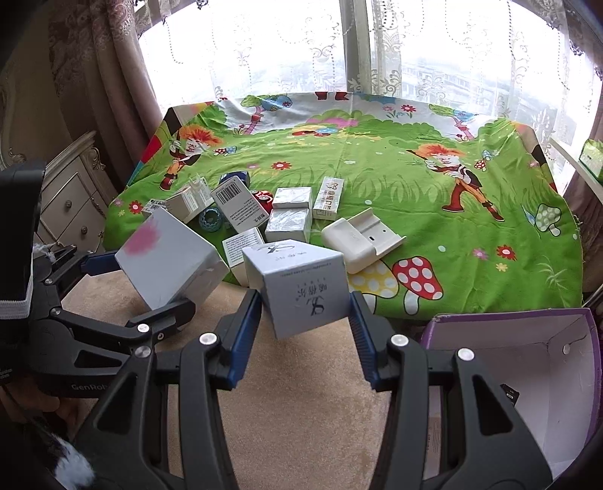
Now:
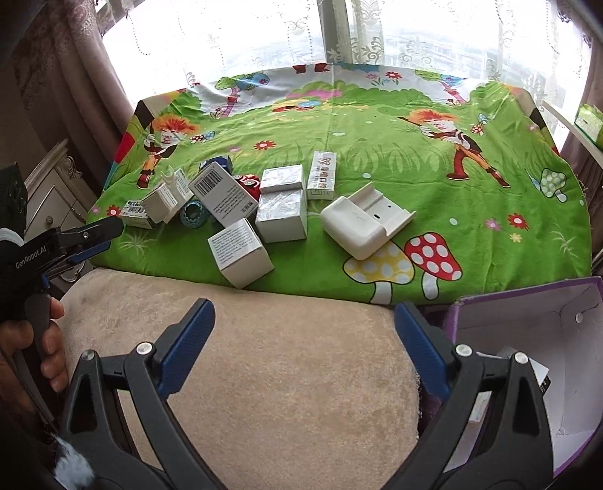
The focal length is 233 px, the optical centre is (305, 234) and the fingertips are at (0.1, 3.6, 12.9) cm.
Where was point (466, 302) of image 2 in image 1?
[442, 319]
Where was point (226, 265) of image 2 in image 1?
[235, 264]
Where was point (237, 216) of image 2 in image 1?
[250, 225]
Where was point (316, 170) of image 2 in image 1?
[323, 193]
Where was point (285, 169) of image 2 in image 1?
[296, 189]
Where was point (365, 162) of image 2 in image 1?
[369, 190]
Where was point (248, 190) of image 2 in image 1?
[261, 204]
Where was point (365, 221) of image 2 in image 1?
[359, 241]
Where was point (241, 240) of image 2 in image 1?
[250, 245]
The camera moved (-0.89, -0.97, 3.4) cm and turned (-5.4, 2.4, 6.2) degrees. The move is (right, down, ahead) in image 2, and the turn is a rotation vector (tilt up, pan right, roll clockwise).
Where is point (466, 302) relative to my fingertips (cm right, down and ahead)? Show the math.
In image 1: (442, 319)
Lens distortion: too large to triangulate
Depth ≈ 15.6 cm
Right of the camera ≈ 13.6 cm
Down from the camera ≈ 5.7 cm
From the fingertips = (right, down, depth) − fingertips = (13.6, 5.7, 15.6) − (0.1, 3.6, 12.9) = (13.5, 2.1, 2.7) cm
Is that point where the fingertips would close? no
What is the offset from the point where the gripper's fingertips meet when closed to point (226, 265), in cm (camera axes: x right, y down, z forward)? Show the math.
In image 1: (235, 264)
Lens distortion: small
Without the rotation = (235, 264) rotated by (5.4, -2.4, -6.2) degrees = (227, 250)
Parallax in y = 250 − 265 = -15 px
Pixels from centre = 250 − 234 = 16 px
Depth = (focal length × move down − pixels from centre × move ahead) ÷ parallax = (233 × (-0.97) − 16 × 3.4) ÷ (-15) = (-226.01 − 54.4) ÷ (-15) = -280.41 ÷ (-15) = 18.7 cm
Right of the camera ≈ -6.6 cm
Down from the camera ≈ 2.6 cm
From the fingertips = (right, down, depth) − fingertips = (-6.6, 2.6, 18.7) − (0.1, 3.6, 12.9) = (-6.7, -1.0, 5.8) cm
Is that point where the fingertips would close? no
